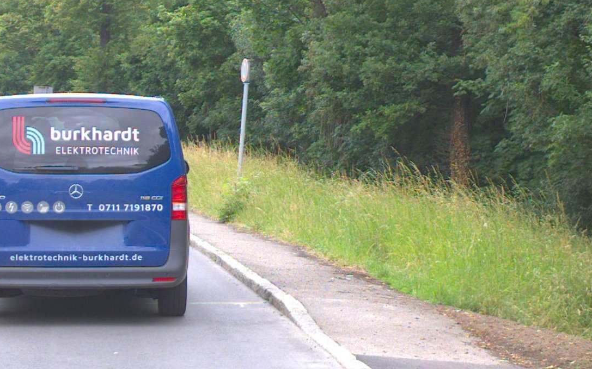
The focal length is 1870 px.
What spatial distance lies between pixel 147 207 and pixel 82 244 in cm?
57

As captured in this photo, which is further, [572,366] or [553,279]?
[553,279]

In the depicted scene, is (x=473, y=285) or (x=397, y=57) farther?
(x=397, y=57)

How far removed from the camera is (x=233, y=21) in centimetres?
6860

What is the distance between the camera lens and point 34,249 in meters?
14.2

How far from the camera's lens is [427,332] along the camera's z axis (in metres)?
15.0

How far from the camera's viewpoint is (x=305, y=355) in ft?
43.3

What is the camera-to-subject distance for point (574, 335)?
51.4ft

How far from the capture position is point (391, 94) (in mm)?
47856

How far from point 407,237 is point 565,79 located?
15.0 meters

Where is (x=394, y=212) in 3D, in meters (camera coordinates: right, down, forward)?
(1.29, 0.37, 24.52)

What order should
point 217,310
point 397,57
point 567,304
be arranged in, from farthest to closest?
point 397,57 → point 567,304 → point 217,310

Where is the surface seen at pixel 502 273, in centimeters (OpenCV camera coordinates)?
(204, 87, 1854)

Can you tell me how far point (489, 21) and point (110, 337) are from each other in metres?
28.6

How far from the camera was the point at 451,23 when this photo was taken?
46.9 metres

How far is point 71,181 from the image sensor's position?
1426 cm

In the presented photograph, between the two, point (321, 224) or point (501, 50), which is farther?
point (501, 50)

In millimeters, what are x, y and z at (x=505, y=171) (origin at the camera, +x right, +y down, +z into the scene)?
(5193, -317, 46745)

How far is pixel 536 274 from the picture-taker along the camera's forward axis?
19427mm

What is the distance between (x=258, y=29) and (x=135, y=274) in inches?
1736

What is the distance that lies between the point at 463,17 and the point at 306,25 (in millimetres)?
10656

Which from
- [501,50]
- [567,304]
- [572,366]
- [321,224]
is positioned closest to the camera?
[572,366]

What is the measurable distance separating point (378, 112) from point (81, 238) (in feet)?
118
